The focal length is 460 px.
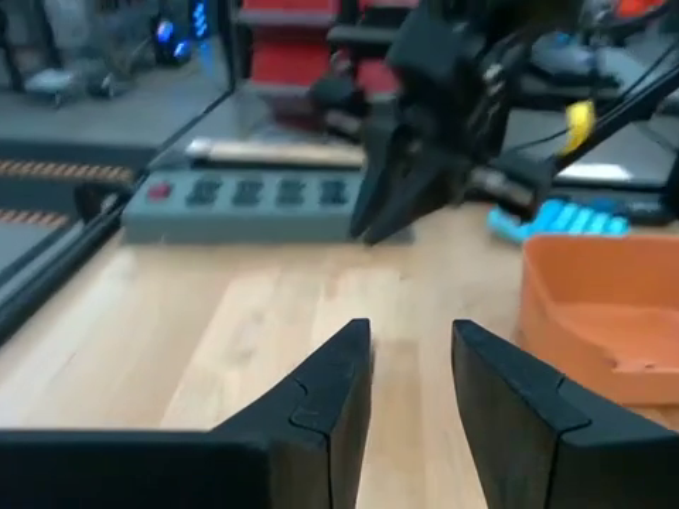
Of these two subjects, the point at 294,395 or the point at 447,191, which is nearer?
the point at 294,395

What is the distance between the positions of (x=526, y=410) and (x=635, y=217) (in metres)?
0.626

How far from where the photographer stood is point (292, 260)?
508mm

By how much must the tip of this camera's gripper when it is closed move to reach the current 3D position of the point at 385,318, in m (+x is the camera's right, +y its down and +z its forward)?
(0.024, 0.040, 0.319)

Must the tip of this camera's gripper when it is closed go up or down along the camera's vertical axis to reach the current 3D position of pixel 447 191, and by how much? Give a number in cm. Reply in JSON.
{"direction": "up", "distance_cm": 6.4}

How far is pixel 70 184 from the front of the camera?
8.488 ft

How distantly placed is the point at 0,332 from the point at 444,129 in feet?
1.288

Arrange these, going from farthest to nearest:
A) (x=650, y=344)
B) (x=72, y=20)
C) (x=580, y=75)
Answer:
(x=72, y=20) → (x=580, y=75) → (x=650, y=344)

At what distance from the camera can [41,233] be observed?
2157 mm

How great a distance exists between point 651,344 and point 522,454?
16.34 inches

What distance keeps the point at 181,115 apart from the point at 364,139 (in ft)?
11.952

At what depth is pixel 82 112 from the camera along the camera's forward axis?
364.9 cm

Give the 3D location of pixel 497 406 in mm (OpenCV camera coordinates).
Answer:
(27, 26, 76)

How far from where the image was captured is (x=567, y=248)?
0.404 metres

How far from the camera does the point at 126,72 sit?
4.363 metres

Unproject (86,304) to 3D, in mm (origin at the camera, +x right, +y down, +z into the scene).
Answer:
(-235, 47, 447)

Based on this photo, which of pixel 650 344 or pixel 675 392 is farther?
pixel 650 344

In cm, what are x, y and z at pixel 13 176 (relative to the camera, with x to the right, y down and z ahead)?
(-180.1, -43.5, 268.2)

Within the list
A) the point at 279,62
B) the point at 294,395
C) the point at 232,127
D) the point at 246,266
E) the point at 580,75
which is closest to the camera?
the point at 294,395

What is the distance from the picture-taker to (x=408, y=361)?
1.256 ft

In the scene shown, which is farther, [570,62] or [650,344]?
[570,62]

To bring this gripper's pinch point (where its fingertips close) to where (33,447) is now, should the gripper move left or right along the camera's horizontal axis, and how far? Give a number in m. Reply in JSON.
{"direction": "left", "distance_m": 0.042}

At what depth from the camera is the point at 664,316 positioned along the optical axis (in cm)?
41.9

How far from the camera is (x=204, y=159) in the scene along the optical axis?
0.703m

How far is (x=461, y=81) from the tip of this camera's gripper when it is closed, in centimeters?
21.3

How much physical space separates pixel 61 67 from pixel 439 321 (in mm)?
4730

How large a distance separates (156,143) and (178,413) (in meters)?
3.100
